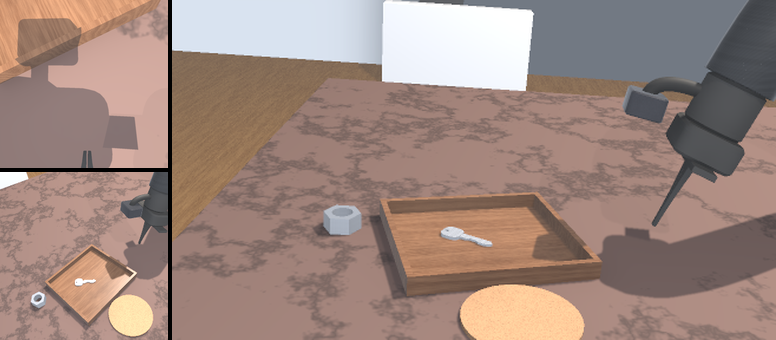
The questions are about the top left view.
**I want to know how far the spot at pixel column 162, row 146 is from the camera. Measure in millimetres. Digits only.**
115

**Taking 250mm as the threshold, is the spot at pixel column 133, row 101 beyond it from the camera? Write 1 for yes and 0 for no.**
0

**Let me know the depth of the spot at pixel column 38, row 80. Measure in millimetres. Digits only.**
136

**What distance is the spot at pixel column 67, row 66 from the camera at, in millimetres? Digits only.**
135

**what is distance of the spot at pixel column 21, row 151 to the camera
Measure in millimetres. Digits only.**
127

